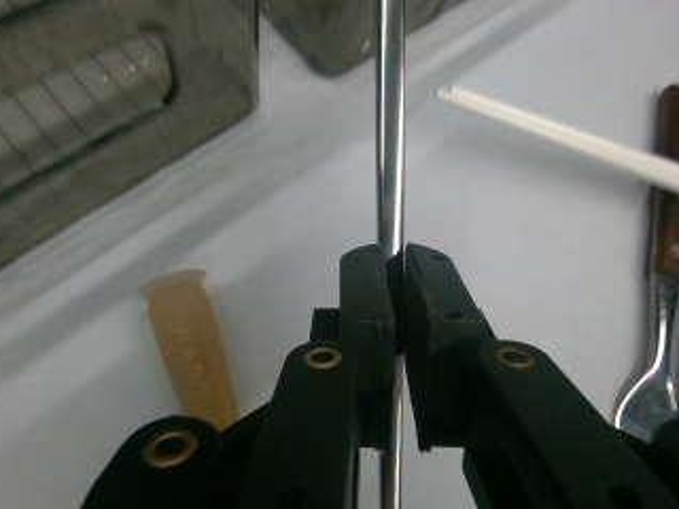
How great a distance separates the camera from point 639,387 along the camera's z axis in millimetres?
164

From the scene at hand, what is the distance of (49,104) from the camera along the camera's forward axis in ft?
0.367

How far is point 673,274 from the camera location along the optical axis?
176 millimetres

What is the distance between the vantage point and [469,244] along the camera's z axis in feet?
0.581

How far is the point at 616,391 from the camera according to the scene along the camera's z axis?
0.545ft

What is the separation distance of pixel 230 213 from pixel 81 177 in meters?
0.048

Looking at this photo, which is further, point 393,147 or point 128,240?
point 128,240

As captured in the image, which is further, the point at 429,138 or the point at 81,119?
the point at 429,138

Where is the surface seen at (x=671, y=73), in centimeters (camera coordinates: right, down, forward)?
(16.6, -9.1, 22.4)

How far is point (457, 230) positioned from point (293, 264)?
6.5 centimetres

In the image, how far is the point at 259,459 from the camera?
0.053 m

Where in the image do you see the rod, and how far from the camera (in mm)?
(389,128), 99 mm

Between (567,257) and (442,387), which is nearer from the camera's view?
(442,387)

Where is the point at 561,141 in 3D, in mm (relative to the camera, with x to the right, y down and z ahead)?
(94, -48, 192)

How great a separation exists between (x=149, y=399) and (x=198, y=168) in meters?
0.082

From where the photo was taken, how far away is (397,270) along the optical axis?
0.338ft

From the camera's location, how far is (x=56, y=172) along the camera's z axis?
0.431ft
